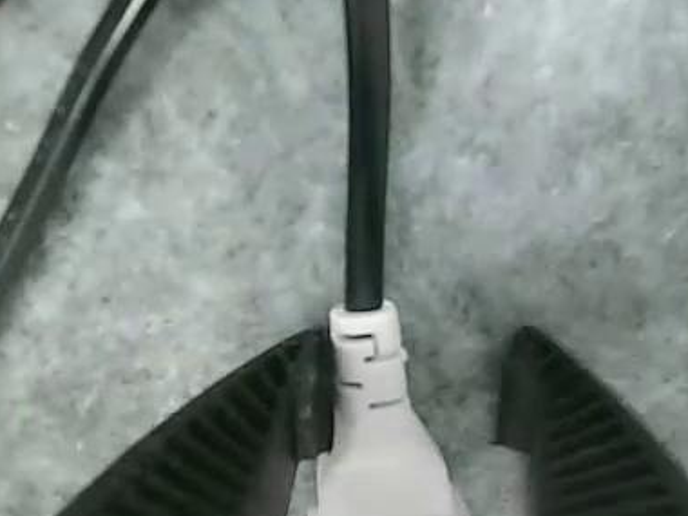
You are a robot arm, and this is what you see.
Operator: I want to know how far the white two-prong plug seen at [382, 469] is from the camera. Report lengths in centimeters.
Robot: 12.3
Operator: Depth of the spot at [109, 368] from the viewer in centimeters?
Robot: 12.7
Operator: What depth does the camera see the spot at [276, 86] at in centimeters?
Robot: 11.0
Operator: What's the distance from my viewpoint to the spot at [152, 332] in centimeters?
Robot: 12.5
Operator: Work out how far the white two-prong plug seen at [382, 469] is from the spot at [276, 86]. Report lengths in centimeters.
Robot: 5.8
